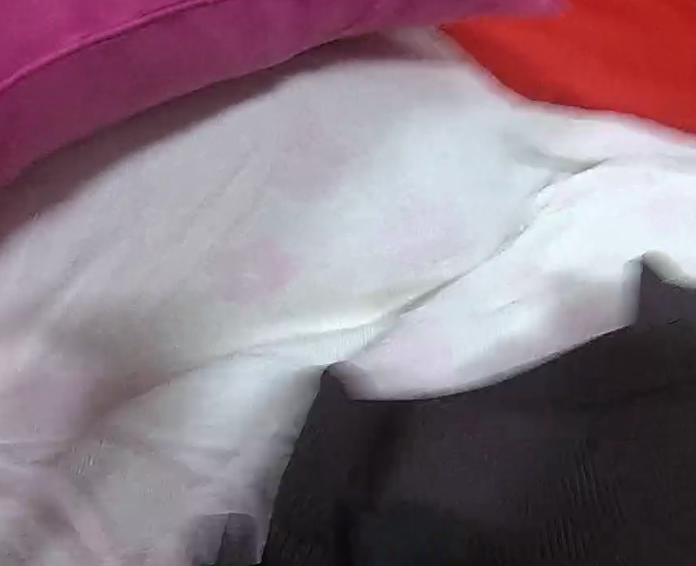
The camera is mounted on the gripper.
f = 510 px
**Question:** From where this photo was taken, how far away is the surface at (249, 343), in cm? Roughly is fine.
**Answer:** 20 cm.

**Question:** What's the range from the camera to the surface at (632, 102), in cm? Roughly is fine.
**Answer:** The camera is 42 cm from the surface at (632, 102).

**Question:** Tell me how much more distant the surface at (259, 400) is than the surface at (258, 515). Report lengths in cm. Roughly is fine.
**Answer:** Approximately 4 cm.

